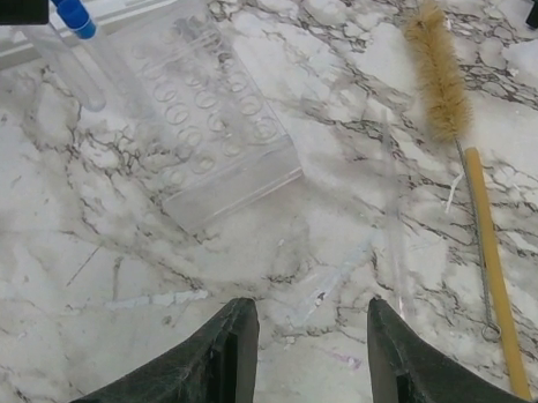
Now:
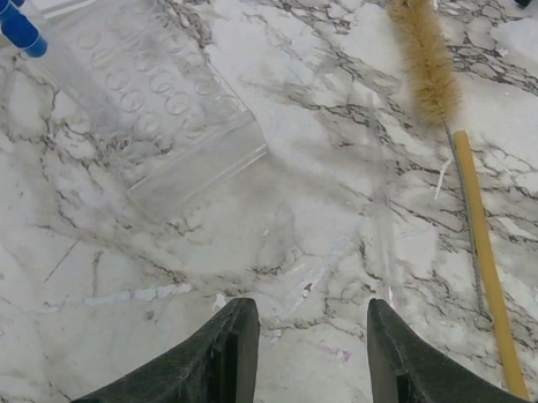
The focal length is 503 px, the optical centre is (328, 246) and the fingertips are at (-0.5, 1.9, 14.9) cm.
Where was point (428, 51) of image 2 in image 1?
[442, 70]
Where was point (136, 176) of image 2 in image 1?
[168, 187]
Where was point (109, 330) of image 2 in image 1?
[128, 333]
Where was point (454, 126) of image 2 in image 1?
[465, 142]
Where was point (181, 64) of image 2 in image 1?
[227, 81]
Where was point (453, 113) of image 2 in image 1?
[464, 130]
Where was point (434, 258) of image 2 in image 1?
[444, 270]
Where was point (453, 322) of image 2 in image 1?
[461, 333]
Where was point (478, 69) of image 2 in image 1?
[489, 88]
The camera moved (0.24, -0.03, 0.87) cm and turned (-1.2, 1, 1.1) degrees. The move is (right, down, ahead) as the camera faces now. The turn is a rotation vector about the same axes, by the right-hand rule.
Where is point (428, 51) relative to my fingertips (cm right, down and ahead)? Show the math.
Match in image 1: (442, 70)
Lens distortion: small
With the camera's turn undone = (442, 70) rotated by (1.2, -1, -1.1) degrees = (430, 57)
Disparity in y = 57 - 51 = 6 px, too small to triangulate
Depth by eye ≈ 27.3 cm
Right of the camera = (x - centre x) * depth / focal length = (428 - 328) * 27.3 / 503 = 5.4 cm
Down from the camera = (y - centre y) * depth / focal length = (51 - 246) * 27.3 / 503 = -10.6 cm
From the fingertips = (right, down, depth) - fingertips = (5.4, -10.6, 27.3) - (-0.5, 1.9, 14.9) = (5.9, -12.5, 12.4) cm
Would closing now pinch that exact spot? no
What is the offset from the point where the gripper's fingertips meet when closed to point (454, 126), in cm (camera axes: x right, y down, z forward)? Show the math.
Match in image 1: (465, 142)
Lens distortion: small
With the camera's turn undone = (465, 142) rotated by (1.2, -1, -1.1) degrees = (454, 129)
Disparity in y = 129 - 126 = 3 px, too small to triangulate
Depth by eye ≈ 27.9 cm
Right of the camera = (x - centre x) * depth / focal length = (454 - 328) * 27.9 / 503 = 7.0 cm
Down from the camera = (y - centre y) * depth / focal length = (126 - 246) * 27.9 / 503 = -6.7 cm
From the fingertips = (right, down, depth) - fingertips = (7.0, -6.7, 27.9) - (-0.5, 1.9, 14.9) = (7.5, -8.6, 13.0) cm
Would closing now pinch that exact spot? no
